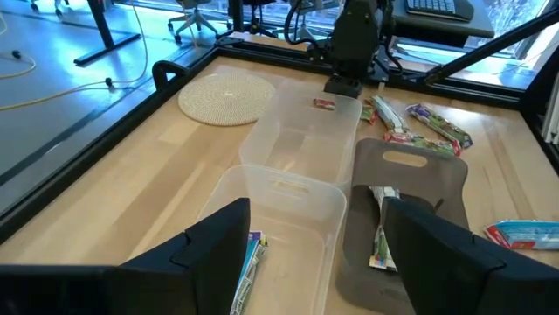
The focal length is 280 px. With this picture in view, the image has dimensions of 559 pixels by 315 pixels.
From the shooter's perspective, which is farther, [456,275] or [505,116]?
[505,116]

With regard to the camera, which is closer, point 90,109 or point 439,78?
point 439,78

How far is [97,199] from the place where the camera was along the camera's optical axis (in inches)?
15.26

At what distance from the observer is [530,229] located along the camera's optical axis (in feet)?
1.173

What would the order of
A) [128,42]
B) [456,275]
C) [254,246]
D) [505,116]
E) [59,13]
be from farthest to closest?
[59,13] → [128,42] → [505,116] → [254,246] → [456,275]

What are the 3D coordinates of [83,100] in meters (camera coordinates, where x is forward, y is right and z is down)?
(2.278, -1.617, -0.491)

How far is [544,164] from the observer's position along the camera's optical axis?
1.609ft

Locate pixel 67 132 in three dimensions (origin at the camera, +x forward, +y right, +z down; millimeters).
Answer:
(1958, -1500, -196)

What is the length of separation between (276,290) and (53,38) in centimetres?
405.5

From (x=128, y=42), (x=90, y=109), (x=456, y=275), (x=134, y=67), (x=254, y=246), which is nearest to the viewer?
(x=456, y=275)

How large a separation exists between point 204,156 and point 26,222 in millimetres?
242

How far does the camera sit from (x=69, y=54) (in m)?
2.855

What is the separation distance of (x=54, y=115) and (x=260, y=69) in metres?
2.180

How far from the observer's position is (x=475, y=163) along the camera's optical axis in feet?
1.586

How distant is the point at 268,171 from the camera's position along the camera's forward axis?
1.087 ft

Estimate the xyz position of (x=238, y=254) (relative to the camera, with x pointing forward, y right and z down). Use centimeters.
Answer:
(9.1, -1.4, 3.0)

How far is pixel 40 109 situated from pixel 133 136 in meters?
2.322

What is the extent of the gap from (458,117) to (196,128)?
0.533 meters

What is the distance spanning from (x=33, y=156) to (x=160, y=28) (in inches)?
94.01

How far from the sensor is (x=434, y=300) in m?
0.072

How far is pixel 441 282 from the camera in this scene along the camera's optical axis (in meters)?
0.069

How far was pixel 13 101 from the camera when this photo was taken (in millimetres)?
2216

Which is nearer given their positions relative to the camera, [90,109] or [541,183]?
[541,183]
